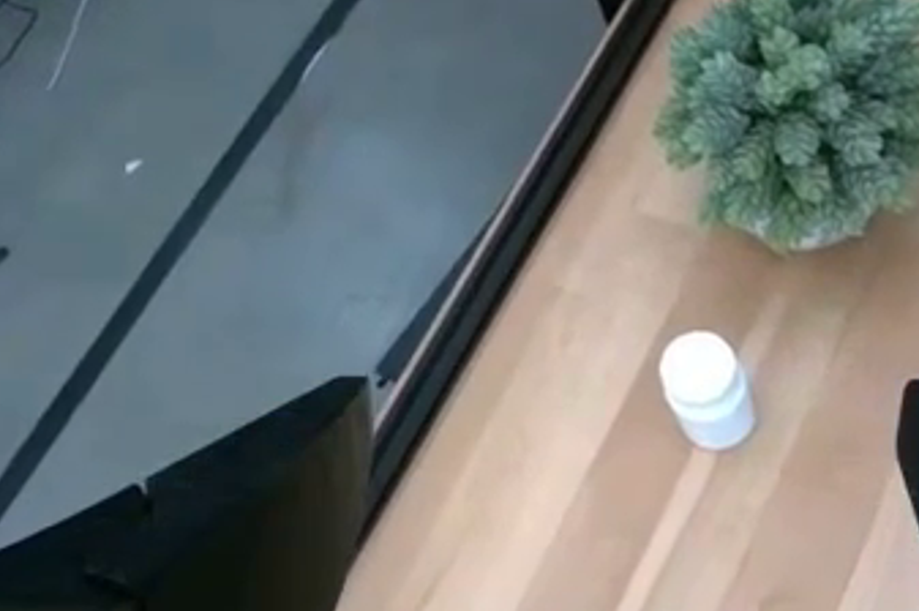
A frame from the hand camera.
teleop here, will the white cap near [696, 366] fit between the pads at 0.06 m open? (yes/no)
yes
